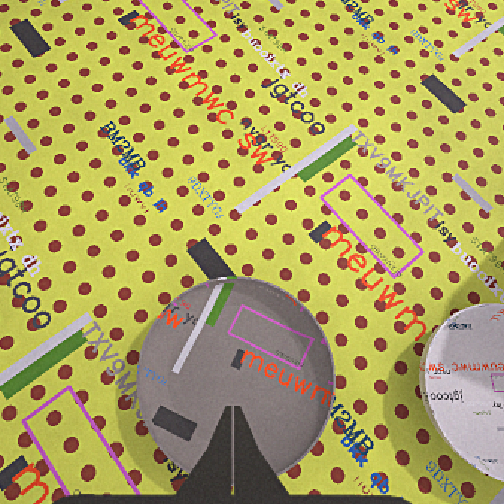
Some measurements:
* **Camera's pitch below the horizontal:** 71 degrees
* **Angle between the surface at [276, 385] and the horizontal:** 0 degrees
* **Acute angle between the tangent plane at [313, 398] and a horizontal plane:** 26 degrees
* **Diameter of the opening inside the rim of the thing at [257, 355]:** 0.13 metres
